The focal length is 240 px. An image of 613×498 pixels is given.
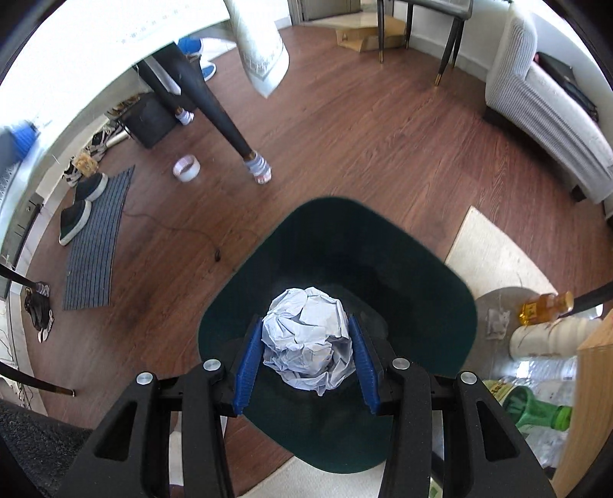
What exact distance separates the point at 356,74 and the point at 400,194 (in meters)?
0.673

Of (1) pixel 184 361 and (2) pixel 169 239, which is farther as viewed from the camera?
(2) pixel 169 239

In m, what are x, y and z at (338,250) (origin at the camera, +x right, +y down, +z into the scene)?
(0.046, -0.011, 0.331)

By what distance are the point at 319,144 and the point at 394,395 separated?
673 mm

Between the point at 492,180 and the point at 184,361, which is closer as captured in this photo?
the point at 184,361

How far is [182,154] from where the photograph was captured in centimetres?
68.8

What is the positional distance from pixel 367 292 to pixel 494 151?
0.735 m

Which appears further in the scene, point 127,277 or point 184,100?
point 184,100

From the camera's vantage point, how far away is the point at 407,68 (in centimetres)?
78.2

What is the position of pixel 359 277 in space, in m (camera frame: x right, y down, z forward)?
(0.088, 0.031, 0.383)

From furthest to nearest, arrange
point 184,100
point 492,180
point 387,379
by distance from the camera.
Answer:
point 184,100 > point 492,180 > point 387,379

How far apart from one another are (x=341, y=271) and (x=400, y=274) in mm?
147

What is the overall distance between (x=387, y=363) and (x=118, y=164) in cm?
120.2

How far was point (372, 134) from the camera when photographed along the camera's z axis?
24.54 inches

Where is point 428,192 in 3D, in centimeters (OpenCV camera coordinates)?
(32.0, -17.2, 53.7)

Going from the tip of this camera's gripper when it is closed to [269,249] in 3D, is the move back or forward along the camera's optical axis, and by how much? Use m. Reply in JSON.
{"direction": "forward", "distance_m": 0.100}

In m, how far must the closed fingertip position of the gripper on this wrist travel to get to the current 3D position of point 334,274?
0.306

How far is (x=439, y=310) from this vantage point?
0.781ft

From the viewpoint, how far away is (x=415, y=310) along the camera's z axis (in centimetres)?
30.0

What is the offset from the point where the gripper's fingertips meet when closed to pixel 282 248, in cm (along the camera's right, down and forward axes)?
(-2.6, -4.7, 12.2)

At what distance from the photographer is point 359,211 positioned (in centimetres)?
22.7

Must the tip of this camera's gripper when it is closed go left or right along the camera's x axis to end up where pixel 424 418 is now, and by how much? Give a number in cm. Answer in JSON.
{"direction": "right", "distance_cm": 3.2}

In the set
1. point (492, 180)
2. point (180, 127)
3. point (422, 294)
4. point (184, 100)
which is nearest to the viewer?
point (422, 294)

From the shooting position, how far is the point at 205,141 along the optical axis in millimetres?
693

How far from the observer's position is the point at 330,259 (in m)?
0.368

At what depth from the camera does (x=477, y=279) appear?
1.465ft

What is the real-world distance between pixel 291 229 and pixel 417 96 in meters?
0.884
